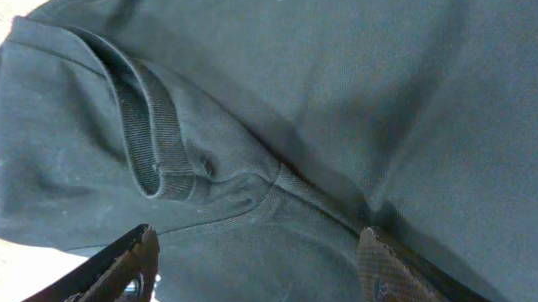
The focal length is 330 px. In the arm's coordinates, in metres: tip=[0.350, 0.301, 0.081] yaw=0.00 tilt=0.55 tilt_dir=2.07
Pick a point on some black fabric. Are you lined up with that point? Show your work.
Black fabric: at (363, 69)
Going straight down, the gripper lands at: (300, 198)
Gap right in the picture ≈ 0.033 m
Gap up in the picture ≈ 0.069 m
Picture right, in the arm's axes = (cos(yaw), sin(yaw)) = (cos(0.00), sin(0.00)) = (1.000, 0.000)
Picture up, in the arm's axes = (-sin(yaw), cos(yaw)) = (0.000, 1.000)
Move = gap right × picture right + gap up × picture up = 0.033 × (1.000, 0.000) + 0.069 × (0.000, 1.000) = (0.033, 0.069) m
Target = tip + move = (0.350, 0.301) + (0.033, 0.069) = (0.383, 0.370) m
Distance to move = √(0.033² + 0.069²) = 0.076 m
Lined up (within 0.02 m)? 0.076 ≥ 0.02, so no
